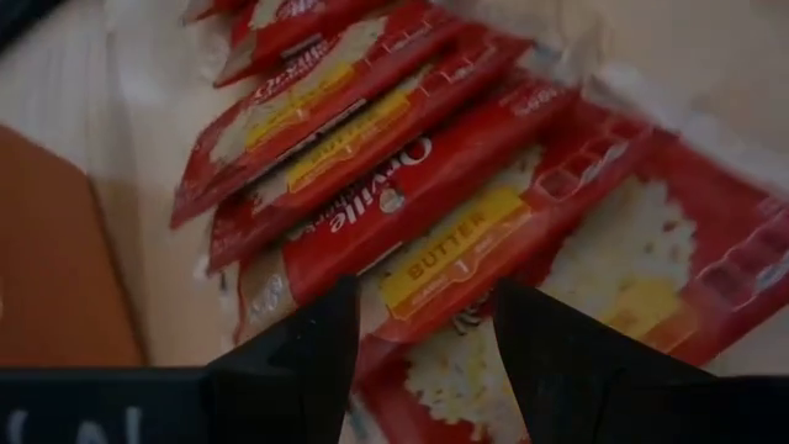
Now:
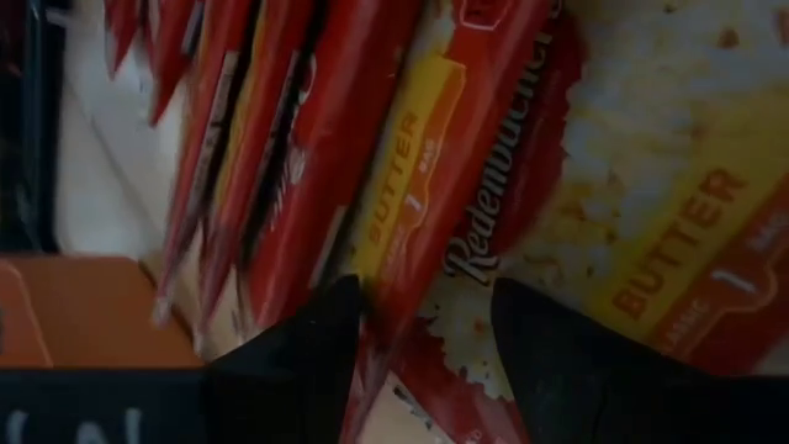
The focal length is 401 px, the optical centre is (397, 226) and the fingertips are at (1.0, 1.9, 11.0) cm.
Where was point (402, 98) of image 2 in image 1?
[476, 202]
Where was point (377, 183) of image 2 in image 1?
[431, 241]
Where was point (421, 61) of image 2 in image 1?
[500, 188]
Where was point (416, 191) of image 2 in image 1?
[466, 261]
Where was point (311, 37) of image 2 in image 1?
[434, 129]
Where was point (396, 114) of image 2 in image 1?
[467, 209]
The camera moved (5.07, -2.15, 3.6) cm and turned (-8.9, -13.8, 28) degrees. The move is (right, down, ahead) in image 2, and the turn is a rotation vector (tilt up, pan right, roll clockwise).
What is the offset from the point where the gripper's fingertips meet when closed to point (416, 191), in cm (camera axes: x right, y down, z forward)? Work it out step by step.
Match in image 1: (466, 261)
Lens distortion: small
Corrected for the turn = (466, 261) rotated by (8.9, 13.8, -28) degrees = (562, 137)
Parallax in x = 562 - 416 = 146 px
Pixels from centre = 562 - 397 = 165 px
Depth = (focal length * move right - pixels from centre * move ahead) / parallax = (401 * 5.07 - 165 * 3.6) / 146 = (2033.07 - 594) / 146 = 1439.07 / 146 = 9.9 cm
Right of the camera = (x - centre x) * depth / focal length = (416 - 397) * 9.9 / 401 = 0.5 cm
Down from the camera = (y - centre y) * depth / focal length = (191 - 226) * 9.9 / 401 = -0.9 cm
Offset = (right, down, depth) - fingertips = (0.5, -0.9, 9.9) - (1.0, 1.9, 11.0) = (-0.5, -2.8, -1.1) cm
Would the fingertips close on that exact spot? no
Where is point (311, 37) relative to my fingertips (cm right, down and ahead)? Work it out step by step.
Match in image 1: (434, 129)
Lens distortion: small
Corrected for the turn = (434, 129) rotated by (8.9, 13.8, -28) degrees = (464, 26)
Parallax in x = 464 - 311 = 153 px
Pixels from centre = 464 - 397 = 67 px
Depth = (focal length * move right - pixels from centre * move ahead) / parallax = (401 * 5.07 - 67 * 3.6) / 153 = (2033.07 - 241.2) / 153 = 1791.87 / 153 = 11.7 cm
Right of the camera = (x - centre x) * depth / focal length = (311 - 397) * 11.7 / 401 = -2.5 cm
Down from the camera = (y - centre y) * depth / focal length = (37 - 226) * 11.7 / 401 = -5.5 cm
Offset = (right, down, depth) - fingertips = (-2.5, -5.5, 11.7) - (1.0, 1.9, 11.0) = (-3.5, -7.4, 0.7) cm
Would the fingertips close on that exact spot? no
